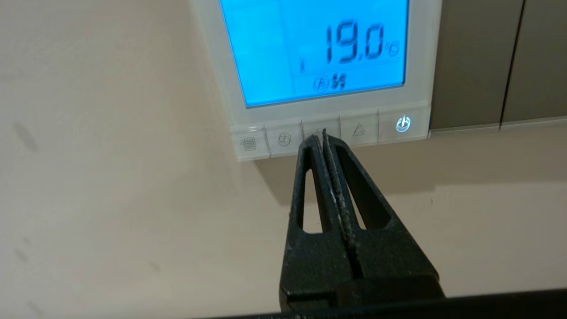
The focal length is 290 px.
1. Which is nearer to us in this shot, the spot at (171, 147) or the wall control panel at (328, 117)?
The wall control panel at (328, 117)
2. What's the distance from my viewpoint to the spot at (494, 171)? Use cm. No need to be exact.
15 centimetres
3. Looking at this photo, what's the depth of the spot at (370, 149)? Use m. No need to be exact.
0.14 metres
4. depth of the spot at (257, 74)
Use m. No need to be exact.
0.11 metres
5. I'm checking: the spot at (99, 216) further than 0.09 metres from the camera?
Yes
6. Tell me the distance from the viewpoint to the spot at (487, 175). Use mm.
147 millimetres
